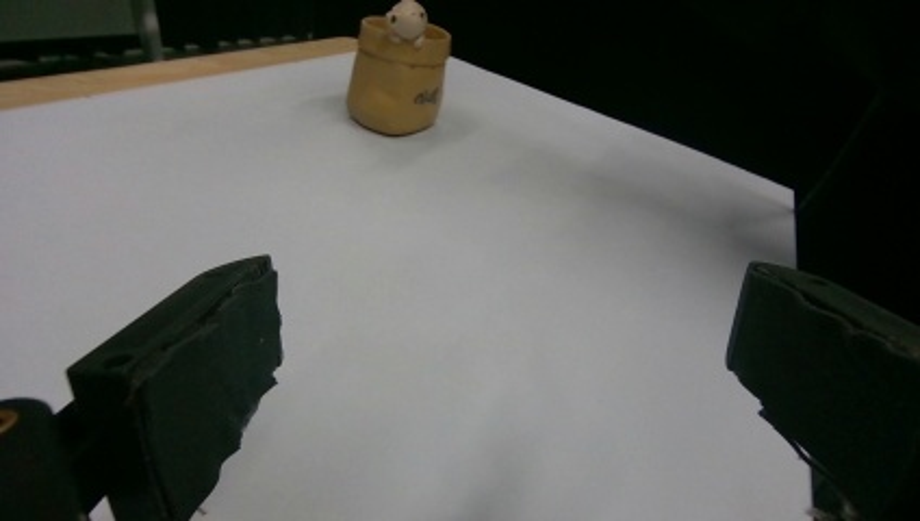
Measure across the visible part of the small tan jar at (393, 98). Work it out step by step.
Real size ~ 7.2 cm
Opposite edges: (387, 134), (405, 42)
Size in the image = sqrt((405 - 387)**2 + (134 - 42)**2) = 94 px
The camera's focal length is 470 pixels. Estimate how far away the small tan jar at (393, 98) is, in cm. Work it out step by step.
Distance = focal length * real size / size in the image = 470 * 7.2 / 94 = 36.0 cm
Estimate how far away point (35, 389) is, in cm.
16.9
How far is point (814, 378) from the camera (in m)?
0.072
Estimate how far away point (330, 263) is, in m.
0.256
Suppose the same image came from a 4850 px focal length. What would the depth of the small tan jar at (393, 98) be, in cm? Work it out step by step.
Distance = focal length * real size / size in the image = 4850 * 7.2 / 94 = 371.5 cm
